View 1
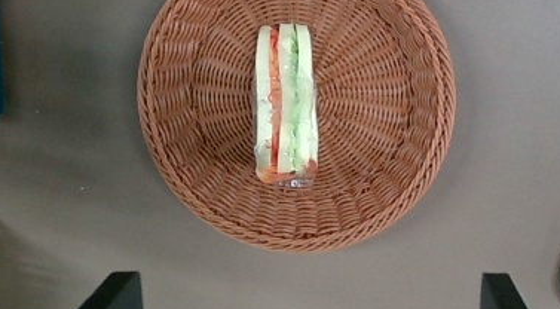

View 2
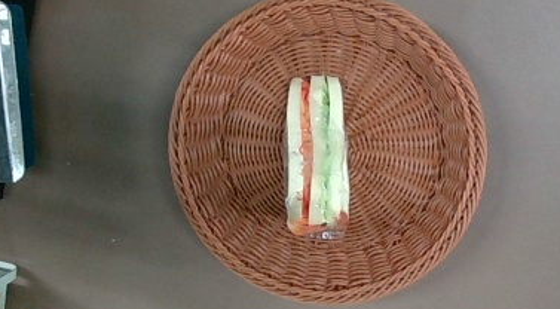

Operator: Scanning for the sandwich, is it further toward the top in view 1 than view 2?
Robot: yes
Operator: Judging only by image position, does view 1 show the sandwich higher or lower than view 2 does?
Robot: higher
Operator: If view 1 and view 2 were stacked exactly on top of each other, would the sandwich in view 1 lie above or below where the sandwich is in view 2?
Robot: above
